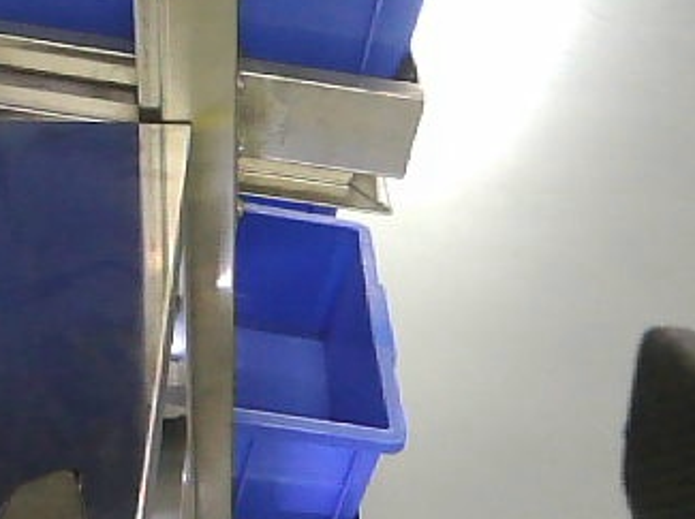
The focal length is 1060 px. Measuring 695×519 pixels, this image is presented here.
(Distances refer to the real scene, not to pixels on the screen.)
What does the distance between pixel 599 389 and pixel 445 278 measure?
0.32 m

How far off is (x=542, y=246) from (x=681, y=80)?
80.5 cm

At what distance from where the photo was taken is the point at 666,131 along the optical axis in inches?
92.66

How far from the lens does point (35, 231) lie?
583 mm

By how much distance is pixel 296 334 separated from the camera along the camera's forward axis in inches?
57.95

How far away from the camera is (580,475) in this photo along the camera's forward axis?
1.58 m

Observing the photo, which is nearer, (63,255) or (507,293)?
(63,255)

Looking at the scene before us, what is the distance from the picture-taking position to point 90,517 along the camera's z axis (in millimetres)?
428

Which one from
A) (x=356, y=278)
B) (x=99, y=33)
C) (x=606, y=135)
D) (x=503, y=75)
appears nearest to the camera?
(x=99, y=33)

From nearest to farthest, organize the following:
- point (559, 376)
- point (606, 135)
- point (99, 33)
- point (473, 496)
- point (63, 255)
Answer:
point (63, 255)
point (99, 33)
point (473, 496)
point (559, 376)
point (606, 135)

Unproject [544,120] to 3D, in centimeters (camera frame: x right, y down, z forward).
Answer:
(42.7, -30.3, 235.1)

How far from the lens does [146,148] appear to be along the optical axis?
663mm

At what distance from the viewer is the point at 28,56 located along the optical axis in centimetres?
70.5

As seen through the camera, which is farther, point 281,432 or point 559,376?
point 559,376

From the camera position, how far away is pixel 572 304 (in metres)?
1.87

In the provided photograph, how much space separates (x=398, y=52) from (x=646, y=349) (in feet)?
2.24

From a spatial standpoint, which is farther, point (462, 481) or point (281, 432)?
point (462, 481)

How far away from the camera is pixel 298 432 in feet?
3.44

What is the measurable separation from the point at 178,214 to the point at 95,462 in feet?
0.62

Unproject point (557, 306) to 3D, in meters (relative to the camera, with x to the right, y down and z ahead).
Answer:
(0.351, 0.076, 1.863)

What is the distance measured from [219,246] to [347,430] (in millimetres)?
376

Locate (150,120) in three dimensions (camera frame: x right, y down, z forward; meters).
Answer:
(-0.128, -0.091, 0.692)

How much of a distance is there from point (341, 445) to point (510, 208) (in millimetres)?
1098
